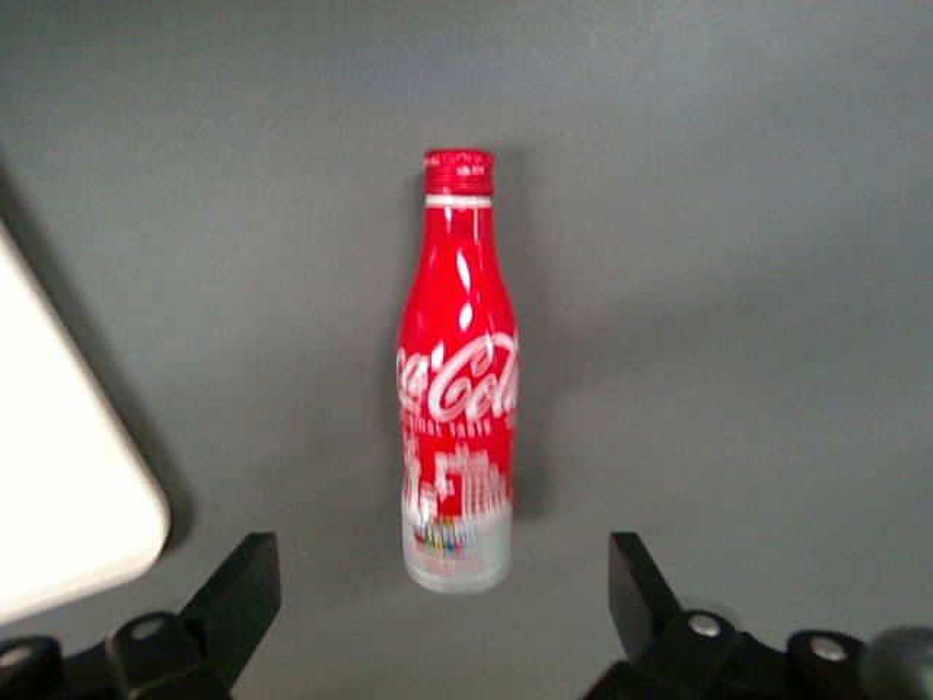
<question>Can u tell how long the coke bottle at x=457, y=372 is
Report lengths in centimetres.</question>
<answer>18.1 cm</answer>
<question>Grasp planning: width of the coke bottle at x=457, y=372? Report lengths in centimetres.</question>
<answer>4.8 cm</answer>
<question>I want to know how far the coke bottle at x=457, y=372 is from the camera. Report lengths in centimetres.</question>
<answer>21.1 cm</answer>
